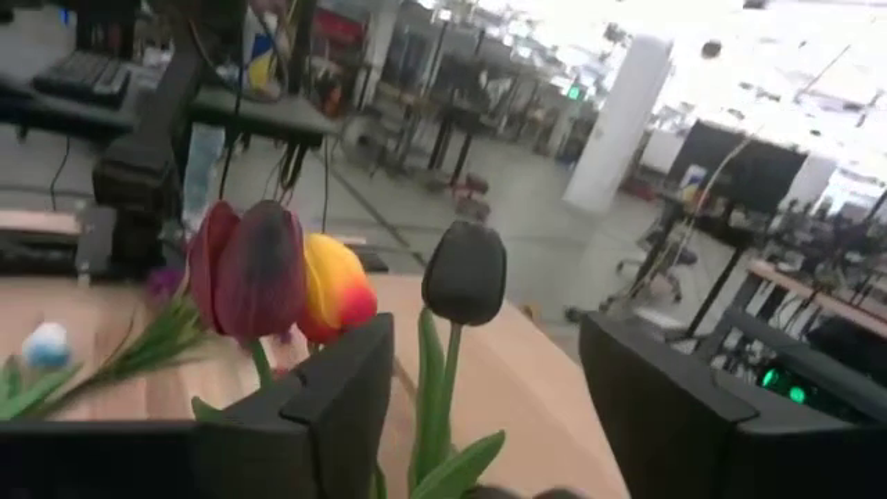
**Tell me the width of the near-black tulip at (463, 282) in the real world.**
Roughly 36 mm.

